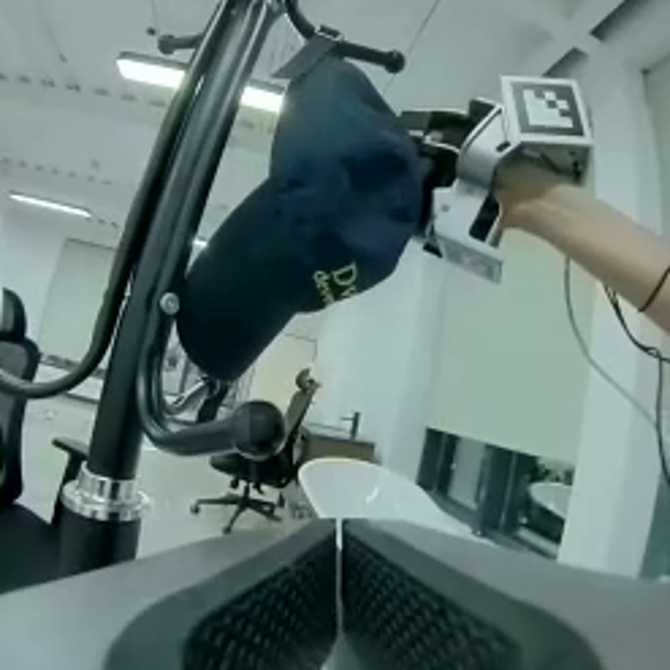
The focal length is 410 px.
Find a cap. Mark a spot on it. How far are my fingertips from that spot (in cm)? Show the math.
Where the fingertips would meet: pixel (362, 499), depth: about 11.0 cm
Cap: pixel (299, 231), depth: about 24.4 cm
Forward = object depth - fingertip depth = 24.4 - 11.0 = 13.4 cm
Right of the fingertips: about -2.9 cm
Down from the fingertips: about -10.1 cm
Distance = sqrt(forward^2 + right^2 + down^2) = sqrt(13.4^2 + (-2.9)^2 + (-10.1)^2) = 17.0 cm
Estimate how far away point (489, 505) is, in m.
2.14
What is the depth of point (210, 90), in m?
0.26
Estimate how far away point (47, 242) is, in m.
4.76
